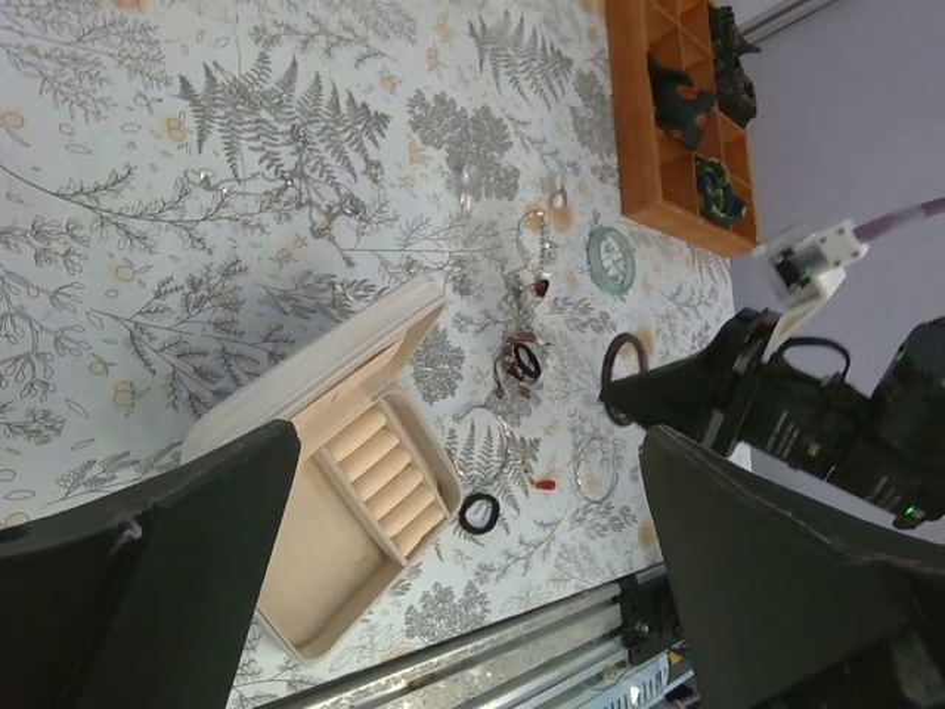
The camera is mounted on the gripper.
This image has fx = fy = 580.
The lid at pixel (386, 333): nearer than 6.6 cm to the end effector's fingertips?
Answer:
no
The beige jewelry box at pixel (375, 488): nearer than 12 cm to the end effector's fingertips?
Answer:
no
